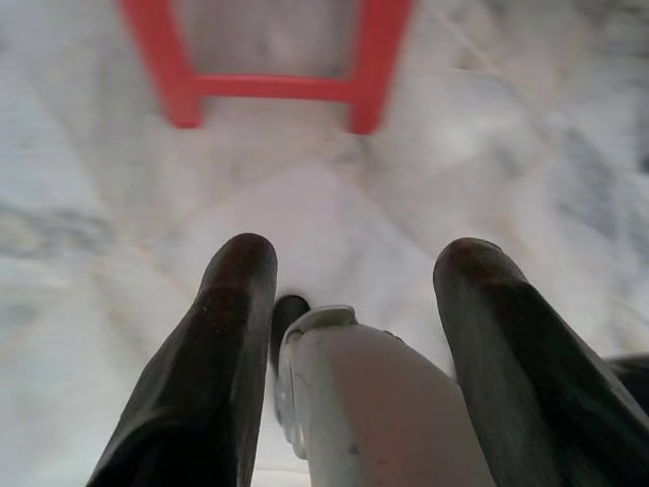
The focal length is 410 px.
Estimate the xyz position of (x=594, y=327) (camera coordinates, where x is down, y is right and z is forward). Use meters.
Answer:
(0.130, 0.425, 0.653)

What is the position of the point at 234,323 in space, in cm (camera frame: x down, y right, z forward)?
(1.3, -1.5, 6.8)

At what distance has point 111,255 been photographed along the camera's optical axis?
587 millimetres

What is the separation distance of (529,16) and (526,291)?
0.993 meters

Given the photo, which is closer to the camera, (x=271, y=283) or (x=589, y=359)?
(x=589, y=359)

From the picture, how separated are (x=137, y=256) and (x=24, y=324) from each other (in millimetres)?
175

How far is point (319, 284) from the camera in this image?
2.032 ft

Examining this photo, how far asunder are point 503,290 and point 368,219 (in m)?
0.561

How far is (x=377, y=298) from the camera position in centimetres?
62.7

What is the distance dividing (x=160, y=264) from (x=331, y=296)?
253mm

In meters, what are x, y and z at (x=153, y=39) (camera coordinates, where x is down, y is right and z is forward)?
(-0.209, -0.177, 0.413)

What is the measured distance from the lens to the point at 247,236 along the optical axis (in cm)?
10.5

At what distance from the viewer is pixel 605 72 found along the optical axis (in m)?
0.860

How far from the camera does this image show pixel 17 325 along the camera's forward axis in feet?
1.855

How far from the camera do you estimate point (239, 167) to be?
0.619 metres

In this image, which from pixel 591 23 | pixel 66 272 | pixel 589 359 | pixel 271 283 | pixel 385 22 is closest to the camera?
pixel 589 359

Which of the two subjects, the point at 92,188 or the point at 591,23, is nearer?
the point at 92,188

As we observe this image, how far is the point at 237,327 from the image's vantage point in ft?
0.221

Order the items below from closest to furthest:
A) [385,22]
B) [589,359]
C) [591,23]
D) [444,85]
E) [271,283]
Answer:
[589,359]
[271,283]
[385,22]
[444,85]
[591,23]

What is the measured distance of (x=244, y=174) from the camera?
61.9 centimetres

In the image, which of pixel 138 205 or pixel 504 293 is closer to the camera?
pixel 504 293

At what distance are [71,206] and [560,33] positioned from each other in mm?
979
